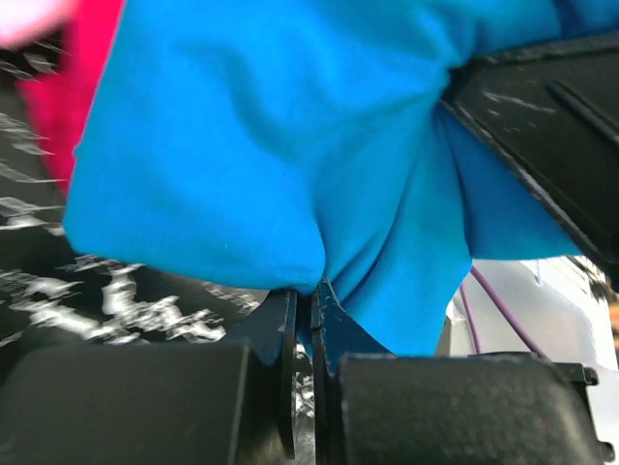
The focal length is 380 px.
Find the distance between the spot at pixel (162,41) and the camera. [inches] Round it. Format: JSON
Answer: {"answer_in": 4}
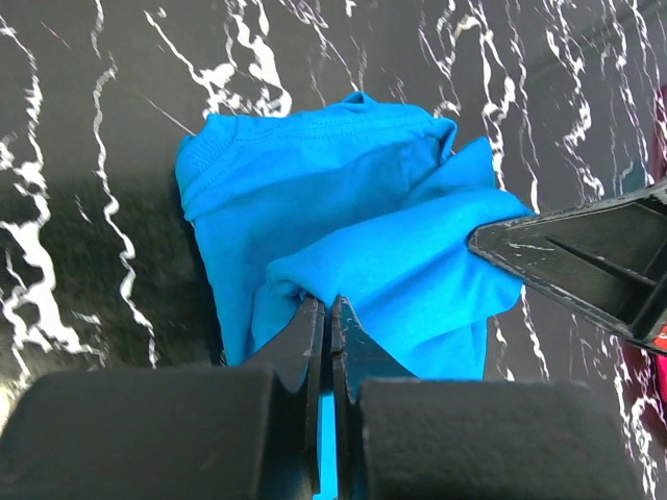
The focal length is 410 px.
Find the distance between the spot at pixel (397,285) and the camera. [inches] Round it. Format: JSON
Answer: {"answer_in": 8}
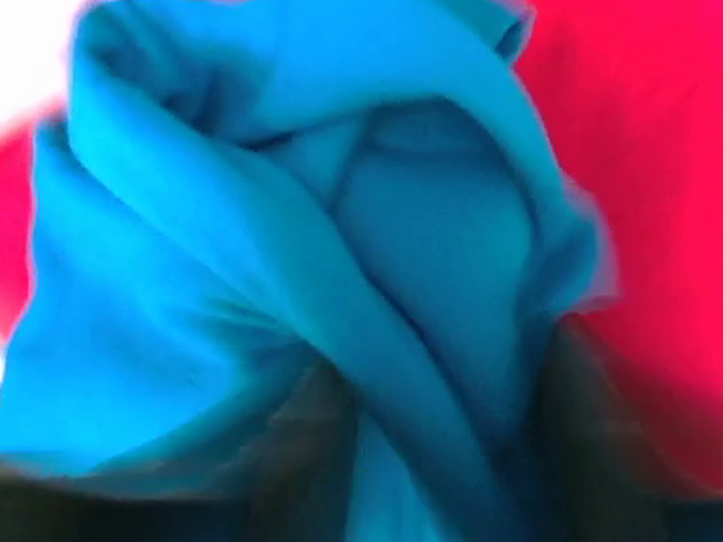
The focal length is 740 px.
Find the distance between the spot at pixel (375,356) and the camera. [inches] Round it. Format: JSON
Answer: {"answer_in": 5}
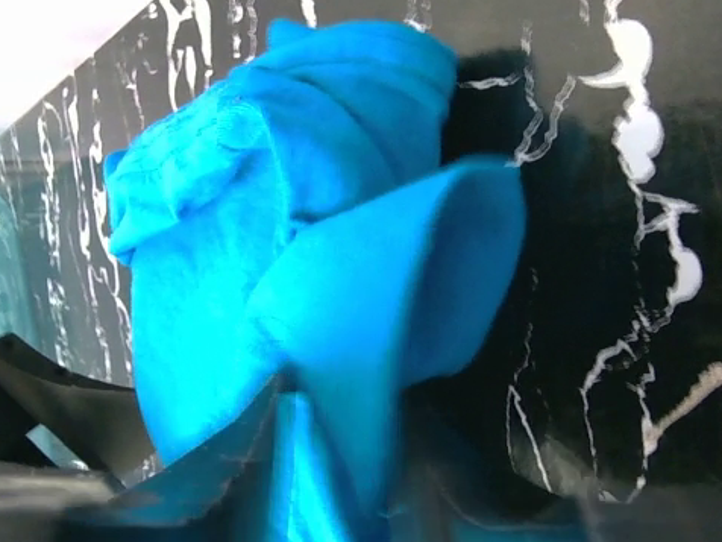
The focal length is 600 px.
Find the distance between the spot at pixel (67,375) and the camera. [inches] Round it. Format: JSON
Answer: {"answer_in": 12}
